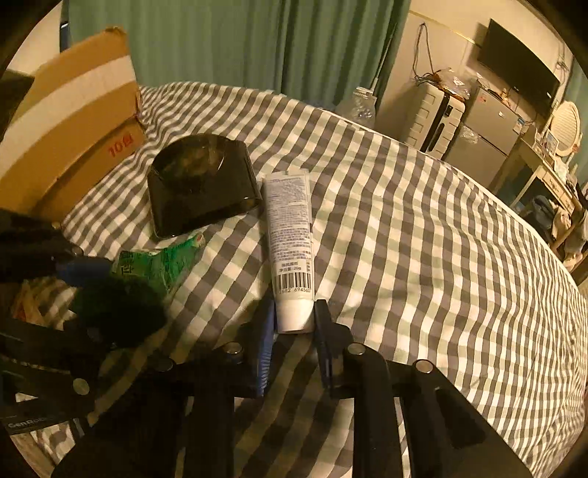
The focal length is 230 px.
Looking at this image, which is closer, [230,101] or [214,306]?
[214,306]

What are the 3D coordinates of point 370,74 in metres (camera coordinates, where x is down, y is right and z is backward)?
(-1.272, 0.568, -1.241)

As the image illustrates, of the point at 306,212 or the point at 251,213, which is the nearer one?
the point at 306,212

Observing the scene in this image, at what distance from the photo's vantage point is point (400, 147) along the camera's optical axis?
0.623 ft

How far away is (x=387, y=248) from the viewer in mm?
145

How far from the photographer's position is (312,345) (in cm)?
11.0

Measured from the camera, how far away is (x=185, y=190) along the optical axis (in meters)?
0.121

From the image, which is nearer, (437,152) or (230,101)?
(230,101)

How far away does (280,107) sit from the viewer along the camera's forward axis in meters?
0.200

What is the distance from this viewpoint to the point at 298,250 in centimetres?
11.9

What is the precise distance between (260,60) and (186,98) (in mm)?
1597

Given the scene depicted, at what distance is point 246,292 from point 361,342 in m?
0.068

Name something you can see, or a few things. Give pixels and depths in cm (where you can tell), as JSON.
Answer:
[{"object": "white tube", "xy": [290, 221], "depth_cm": 12.7}, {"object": "open cardboard box", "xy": [74, 103]}, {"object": "red-and-white sachet", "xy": [26, 302]}, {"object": "small fridge", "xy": [485, 132]}, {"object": "glossy black dish", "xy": [199, 184], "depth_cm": 12.1}]

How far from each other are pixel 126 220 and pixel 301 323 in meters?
0.149

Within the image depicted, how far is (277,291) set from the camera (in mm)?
113

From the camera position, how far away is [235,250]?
5.37 inches

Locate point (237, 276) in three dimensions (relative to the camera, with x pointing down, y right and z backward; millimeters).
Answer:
(17, -32, -128)

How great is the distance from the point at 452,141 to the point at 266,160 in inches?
55.24
